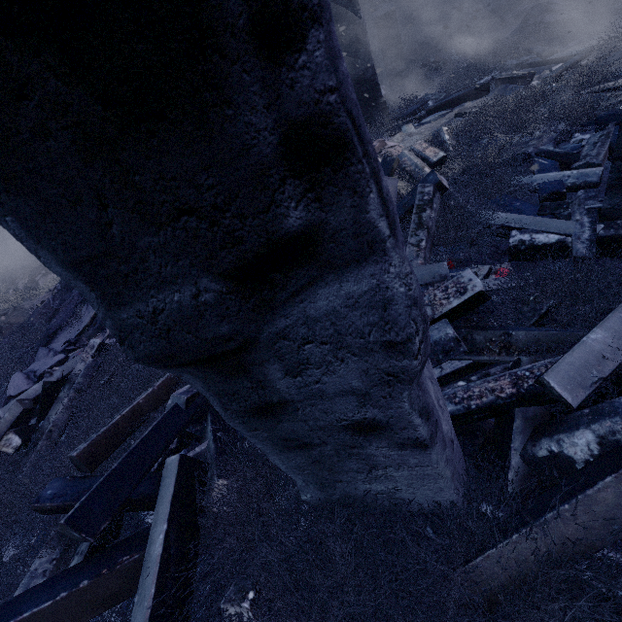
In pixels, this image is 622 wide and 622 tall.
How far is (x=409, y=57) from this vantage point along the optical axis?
35.3 feet

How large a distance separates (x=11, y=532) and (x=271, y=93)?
4.08 m

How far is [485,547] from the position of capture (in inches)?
55.3

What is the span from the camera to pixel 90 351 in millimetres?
4258

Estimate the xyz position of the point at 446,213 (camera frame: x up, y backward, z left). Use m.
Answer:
(1.06, -3.37, -1.47)

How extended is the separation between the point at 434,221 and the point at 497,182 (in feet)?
3.25

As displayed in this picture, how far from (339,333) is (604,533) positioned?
4.69 ft

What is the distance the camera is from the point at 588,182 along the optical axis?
308cm

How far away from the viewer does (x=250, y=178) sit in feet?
2.00

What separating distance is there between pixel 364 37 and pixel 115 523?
906 cm

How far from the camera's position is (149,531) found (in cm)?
210

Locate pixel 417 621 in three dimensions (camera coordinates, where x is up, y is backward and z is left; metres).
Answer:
(-1.29, -1.29, -0.44)

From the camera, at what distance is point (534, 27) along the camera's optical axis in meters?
7.12

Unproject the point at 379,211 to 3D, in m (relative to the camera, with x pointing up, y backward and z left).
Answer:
(0.22, -0.69, -0.15)

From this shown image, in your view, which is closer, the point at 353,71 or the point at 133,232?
the point at 133,232

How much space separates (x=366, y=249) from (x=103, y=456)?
2914mm

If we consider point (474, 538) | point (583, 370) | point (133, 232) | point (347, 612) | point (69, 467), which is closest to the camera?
point (133, 232)

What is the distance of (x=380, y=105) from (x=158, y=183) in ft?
26.5

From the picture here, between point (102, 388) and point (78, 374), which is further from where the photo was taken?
point (78, 374)

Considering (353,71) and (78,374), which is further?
(353,71)

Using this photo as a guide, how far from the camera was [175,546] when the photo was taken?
1.82 meters

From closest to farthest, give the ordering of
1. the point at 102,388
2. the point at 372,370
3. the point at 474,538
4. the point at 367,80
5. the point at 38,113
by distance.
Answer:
the point at 38,113
the point at 372,370
the point at 474,538
the point at 102,388
the point at 367,80

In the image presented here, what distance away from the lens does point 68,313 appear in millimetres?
6375
